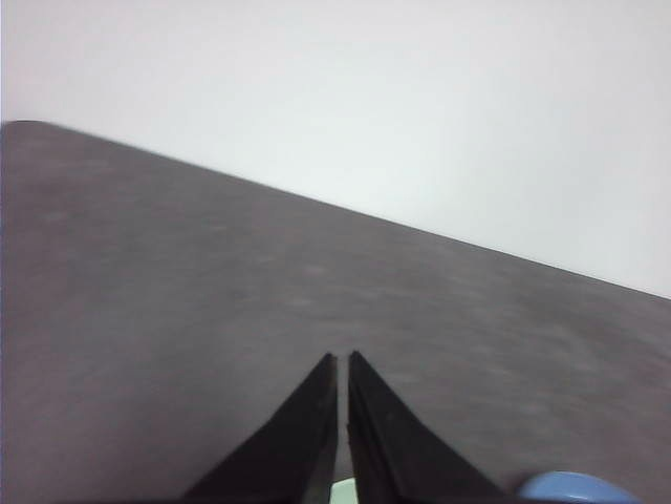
Would the spot at (504,365) be more than 35 centimeters from the camera in this shot? (Y/N)
=> Y
At what distance from the camera does the spot at (617,166) appear?
=> approximately 81.4 centimeters
farther from camera: the spot at (639,426) than the spot at (618,263)? (Y/N)
=> N
How far off is the spot at (144,197) from whoever took this picture?
=> approximately 61.9 centimeters
Checking: how far is the spot at (7,117) from my camera right now?
=> approximately 67.2 centimeters
What is the direct line distance between the spot at (617,166) and the spot at (618,263)?
=> approximately 21.7 centimeters
how far away is the spot at (110,447) from the camera in this shot
=> approximately 34.7 centimeters
Now find how far the spot at (504,365) is from the spot at (110,447).
=> approximately 45.5 centimeters
